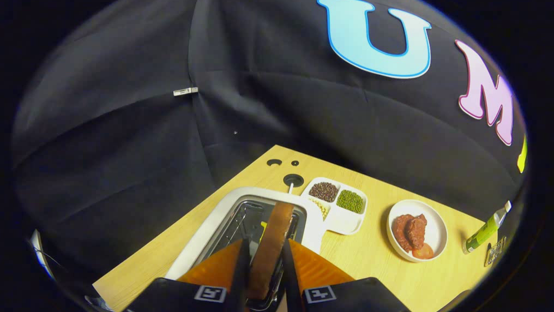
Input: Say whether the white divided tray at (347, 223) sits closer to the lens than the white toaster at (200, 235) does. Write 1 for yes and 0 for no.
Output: 0
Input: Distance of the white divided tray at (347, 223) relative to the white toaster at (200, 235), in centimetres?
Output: 29.3 cm
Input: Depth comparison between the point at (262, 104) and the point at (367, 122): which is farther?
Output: the point at (262, 104)
